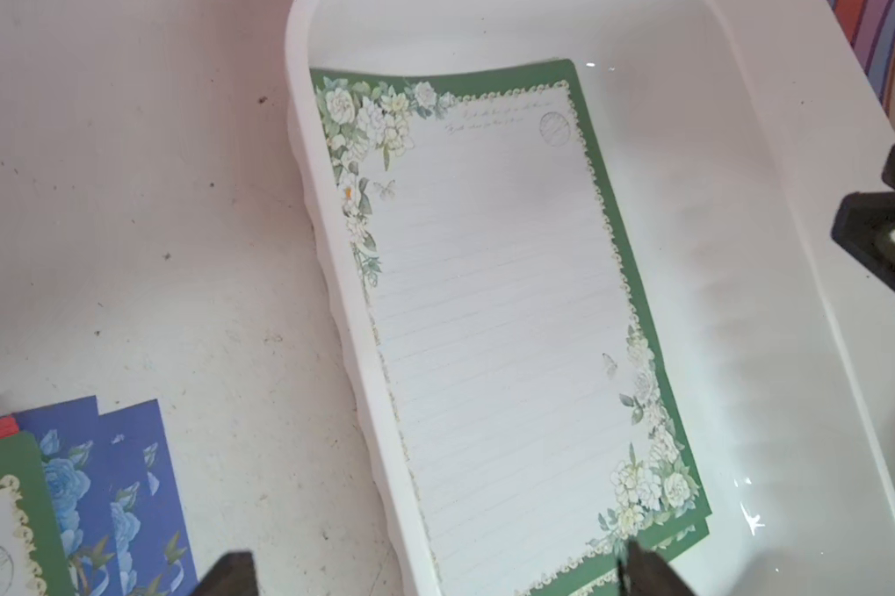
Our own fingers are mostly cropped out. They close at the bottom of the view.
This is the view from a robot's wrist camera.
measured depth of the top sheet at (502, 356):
29.1 cm
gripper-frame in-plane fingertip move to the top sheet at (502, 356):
right by 3.3 cm, down by 8.6 cm
